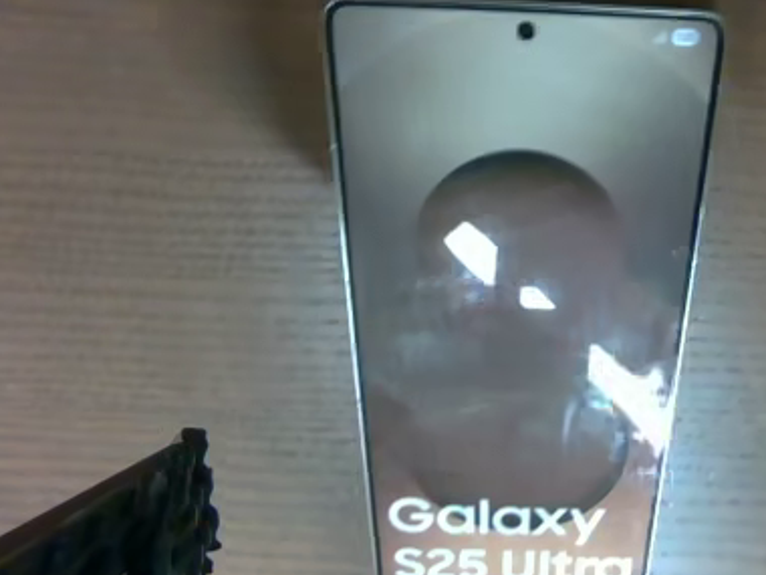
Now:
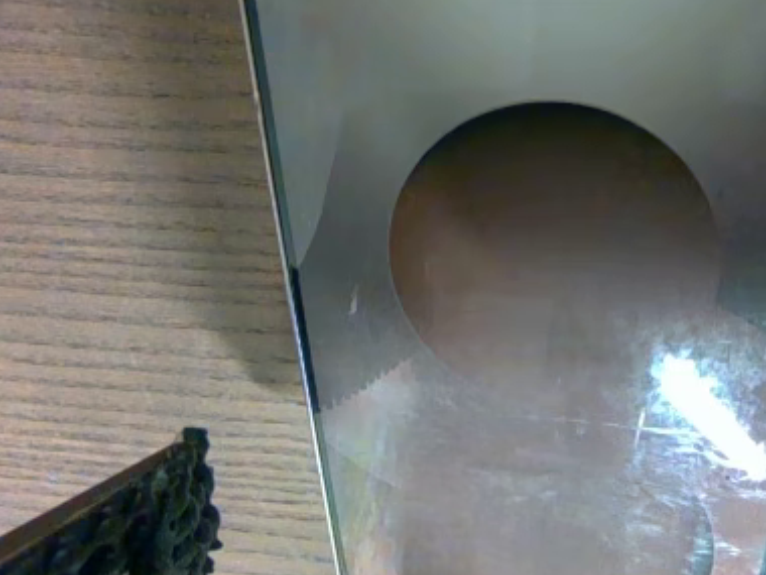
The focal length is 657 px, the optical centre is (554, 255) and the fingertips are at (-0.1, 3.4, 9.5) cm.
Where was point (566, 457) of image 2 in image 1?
[526, 379]
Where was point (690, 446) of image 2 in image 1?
[608, 366]
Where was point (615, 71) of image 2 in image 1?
[557, 132]
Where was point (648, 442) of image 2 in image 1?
[580, 365]
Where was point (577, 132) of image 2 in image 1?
[531, 168]
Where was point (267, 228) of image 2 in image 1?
[330, 231]
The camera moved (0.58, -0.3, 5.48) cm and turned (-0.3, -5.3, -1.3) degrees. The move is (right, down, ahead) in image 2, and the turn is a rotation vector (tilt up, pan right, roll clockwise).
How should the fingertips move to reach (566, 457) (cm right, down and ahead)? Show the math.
In image 1: (526, 379)
Lens distortion: small
With the camera's turn undone = (526, 379) rotated by (0.3, 5.3, 1.3) degrees = (584, 375)
Parallax in y = 375 - 457 = -82 px
Pixels from centre = 375 - 255 = 120 px
Depth = (focal length * move down - pixels from centre * move ahead) / parallax = (657 * (-0.3) - 120 * 5.48) / (-82) = (-197.1 - 657.6) / (-82) = -854.7 / (-82) = 10.4 cm
Right of the camera = (x - centre x) * depth / focal length = (566 - 554) * 10.4 / 657 = 0.2 cm
Down from the camera = (y - centre y) * depth / focal length = (457 - 255) * 10.4 / 657 = 3.2 cm
From the fingertips = (right, down, depth) - fingertips = (0.2, 3.2, 10.4) - (-0.1, 3.4, 9.5) = (0.3, -0.2, 0.9) cm
Would the fingertips close on that exact spot? maybe
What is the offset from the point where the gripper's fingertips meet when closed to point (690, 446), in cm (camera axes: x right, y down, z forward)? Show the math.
In image 1: (608, 366)
Lens distortion: small
With the camera's turn undone = (608, 366) rotated by (0.3, 5.3, 1.3) degrees = (667, 366)
Parallax in y = 366 - 446 = -80 px
Pixels from centre = 366 - 255 = 111 px
Depth = (focal length * move down - pixels from centre * move ahead) / parallax = (657 * (-0.3) - 111 * 5.48) / (-80) = (-197.1 - 608.28) / (-80) = -805.38 / (-80) = 10.1 cm
Right of the camera = (x - centre x) * depth / focal length = (690 - 554) * 10.1 / 657 = 2.1 cm
Down from the camera = (y - centre y) * depth / focal length = (446 - 255) * 10.1 / 657 = 2.9 cm
From the fingertips = (right, down, depth) - fingertips = (2.1, 2.9, 10.1) - (-0.1, 3.4, 9.5) = (2.2, -0.5, 0.6) cm
Would the fingertips close on that exact spot? maybe
